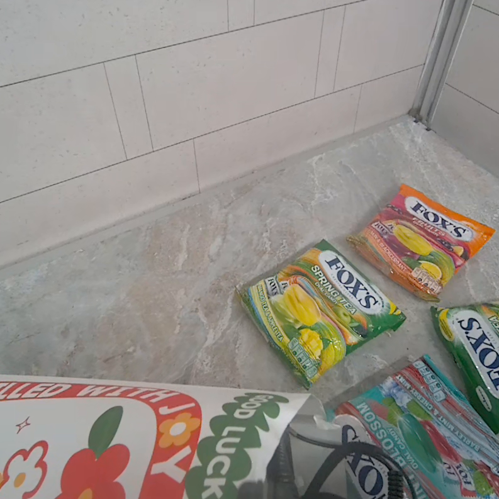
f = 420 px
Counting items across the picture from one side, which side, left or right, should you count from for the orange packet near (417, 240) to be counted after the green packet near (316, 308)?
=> left
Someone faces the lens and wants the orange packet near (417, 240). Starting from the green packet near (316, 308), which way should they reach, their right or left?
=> left
